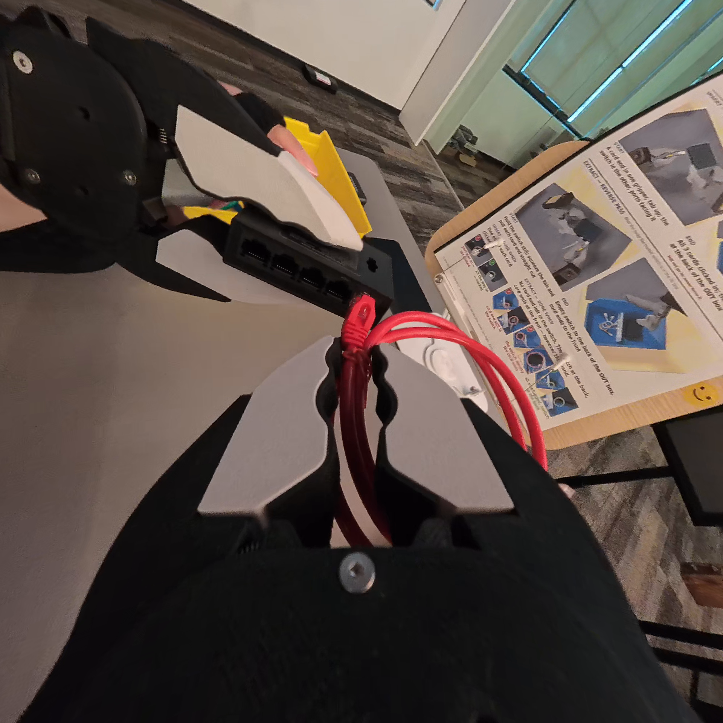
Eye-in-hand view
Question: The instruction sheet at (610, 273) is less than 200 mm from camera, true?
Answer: No.

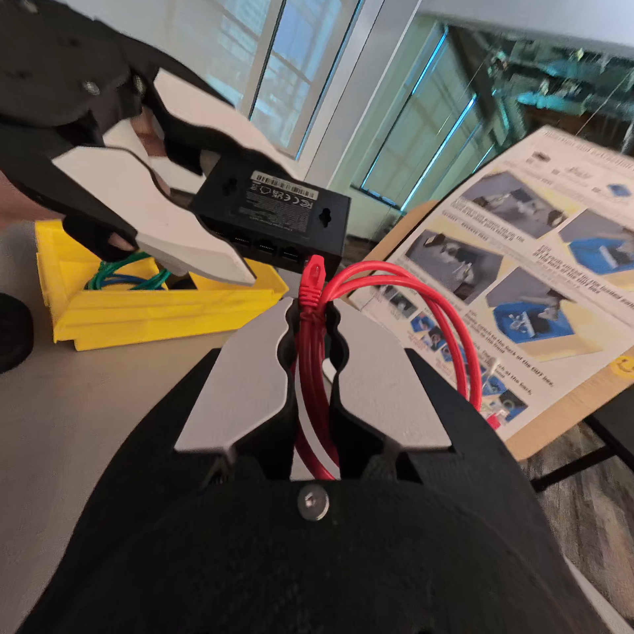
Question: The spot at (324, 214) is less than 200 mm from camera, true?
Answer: Yes.

